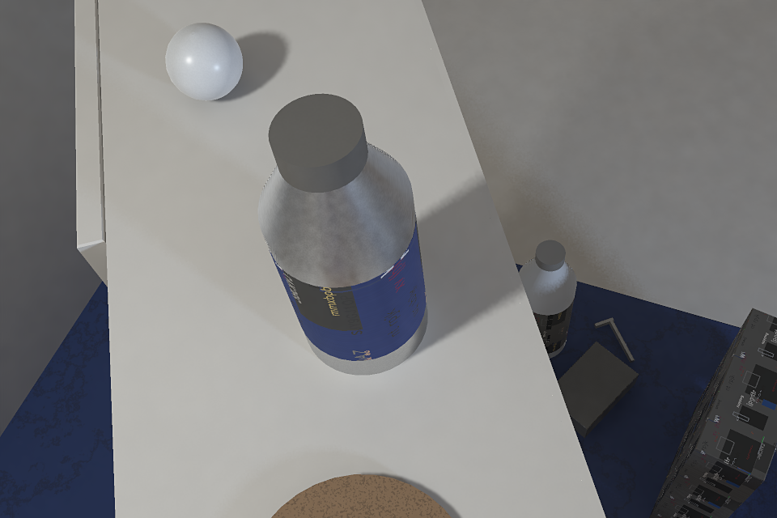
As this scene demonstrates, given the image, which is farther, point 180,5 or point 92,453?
point 92,453

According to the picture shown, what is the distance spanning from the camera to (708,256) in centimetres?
194.2

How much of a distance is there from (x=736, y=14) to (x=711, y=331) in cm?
169.1

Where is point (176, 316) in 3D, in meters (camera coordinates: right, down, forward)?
(-0.097, 0.026, 0.374)

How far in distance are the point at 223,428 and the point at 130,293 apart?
0.085m

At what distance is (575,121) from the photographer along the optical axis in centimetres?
219.7

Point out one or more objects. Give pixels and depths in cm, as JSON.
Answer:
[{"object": "bottle", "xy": [550, 293], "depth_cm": 85.7}, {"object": "hex key", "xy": [617, 335], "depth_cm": 98.0}]

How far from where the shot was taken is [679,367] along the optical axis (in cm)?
95.7

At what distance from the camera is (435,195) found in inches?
15.55

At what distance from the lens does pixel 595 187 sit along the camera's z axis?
207.9cm

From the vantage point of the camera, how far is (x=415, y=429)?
0.334m

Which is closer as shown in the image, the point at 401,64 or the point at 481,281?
the point at 481,281

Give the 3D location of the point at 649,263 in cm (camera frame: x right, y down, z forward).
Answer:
(62.2, 1.1, 194.9)

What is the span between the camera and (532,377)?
0.341 m

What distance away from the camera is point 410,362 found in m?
0.350

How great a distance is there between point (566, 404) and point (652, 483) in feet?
0.402

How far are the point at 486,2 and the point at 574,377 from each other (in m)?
1.791

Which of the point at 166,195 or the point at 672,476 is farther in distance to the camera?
the point at 672,476
